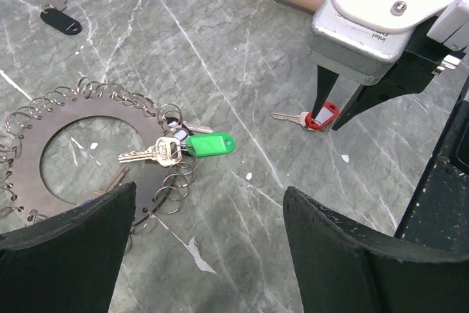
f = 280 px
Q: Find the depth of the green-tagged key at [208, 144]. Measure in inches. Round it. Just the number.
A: 10
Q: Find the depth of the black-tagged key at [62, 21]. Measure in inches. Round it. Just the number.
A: 12
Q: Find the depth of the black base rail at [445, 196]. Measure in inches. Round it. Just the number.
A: 11
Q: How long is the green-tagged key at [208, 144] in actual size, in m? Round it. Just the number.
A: 0.05
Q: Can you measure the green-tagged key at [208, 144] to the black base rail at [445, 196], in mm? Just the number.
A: 245
